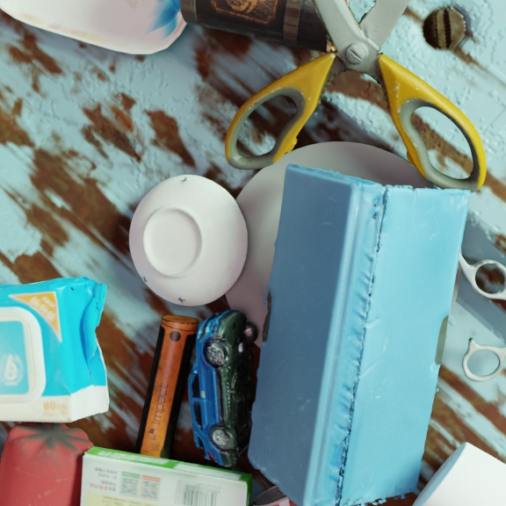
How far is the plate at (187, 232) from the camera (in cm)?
62.8
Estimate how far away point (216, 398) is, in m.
0.593
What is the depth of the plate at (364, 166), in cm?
60.7
